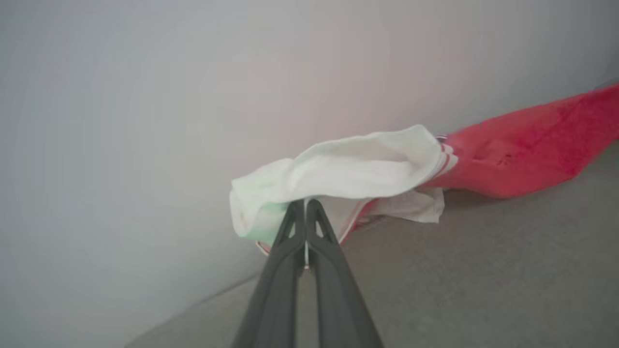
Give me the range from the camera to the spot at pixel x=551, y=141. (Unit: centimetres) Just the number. 19.8
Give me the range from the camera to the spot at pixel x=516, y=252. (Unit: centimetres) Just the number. 16.1
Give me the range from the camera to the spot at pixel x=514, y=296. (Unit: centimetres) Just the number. 14.3
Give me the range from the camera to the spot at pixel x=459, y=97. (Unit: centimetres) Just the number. 31.2
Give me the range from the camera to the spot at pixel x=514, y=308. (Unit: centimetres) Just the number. 13.9
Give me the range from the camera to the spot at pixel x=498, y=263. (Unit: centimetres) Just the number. 16.0
